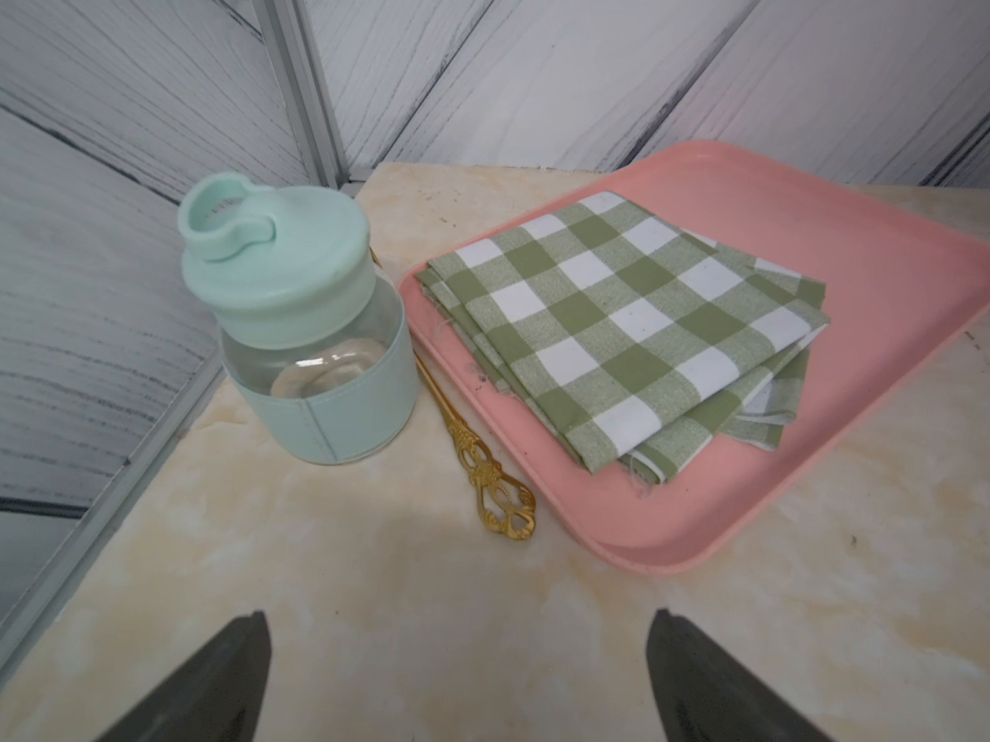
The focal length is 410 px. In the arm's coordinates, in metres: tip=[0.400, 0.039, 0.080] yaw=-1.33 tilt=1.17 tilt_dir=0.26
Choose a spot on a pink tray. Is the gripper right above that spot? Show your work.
Pink tray: pixel (911, 276)
Where the gripper would land: (458, 679)
Gap right in the image: about 0.270 m
Gap up in the image: about 0.183 m
Image right, in the arm's axes = (cos(yaw), sin(yaw)) = (cos(-1.33), sin(-1.33)) = (0.238, -0.971)
Image up, in the arm's axes = (-sin(yaw), cos(yaw)) = (0.971, 0.238)
Move = gap right * image right + gap up * image up = 0.270 * (0.238, -0.971) + 0.183 * (0.971, 0.238) = (0.242, -0.219) m
Goal = tip + move = (0.400, 0.039) + (0.242, -0.219) = (0.642, -0.180) m
Distance to move = sqrt(0.242^2 + (-0.219)^2) = 0.326 m
Lined up (within 0.02 m)? 0.326 >= 0.02, so no
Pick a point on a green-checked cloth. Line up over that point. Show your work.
Green-checked cloth: pixel (623, 320)
Where the gripper would land: (458, 679)
Gap right in the image: about 0.093 m
Gap up in the image: about 0.148 m
Image right, in the arm's axes = (cos(yaw), sin(yaw)) = (cos(-1.33), sin(-1.33)) = (0.238, -0.971)
Image up, in the arm's axes = (-sin(yaw), cos(yaw)) = (0.971, 0.238)
Move = gap right * image right + gap up * image up = 0.093 * (0.238, -0.971) + 0.148 * (0.971, 0.238) = (0.166, -0.055) m
Goal = tip + move = (0.400, 0.039) + (0.166, -0.055) = (0.566, -0.016) m
Distance to move = sqrt(0.166^2 + (-0.055)^2) = 0.175 m
Lined up before moving (within 0.02 m)? 0.175 >= 0.02, so no
